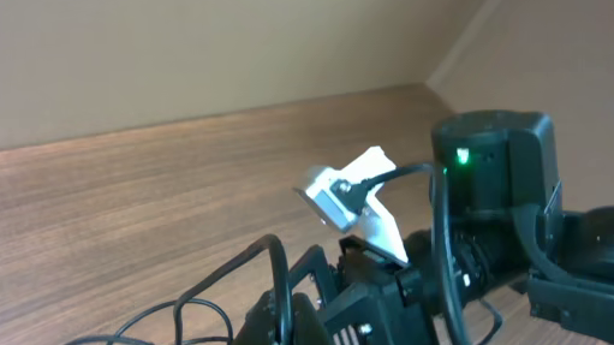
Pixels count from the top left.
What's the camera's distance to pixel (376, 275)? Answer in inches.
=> 9.0
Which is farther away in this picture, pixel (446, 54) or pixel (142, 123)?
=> pixel (446, 54)
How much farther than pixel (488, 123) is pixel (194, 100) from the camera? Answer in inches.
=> 14.4
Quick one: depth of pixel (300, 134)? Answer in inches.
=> 28.2
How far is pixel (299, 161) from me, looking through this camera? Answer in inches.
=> 26.4
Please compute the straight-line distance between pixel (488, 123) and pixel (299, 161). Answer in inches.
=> 17.2
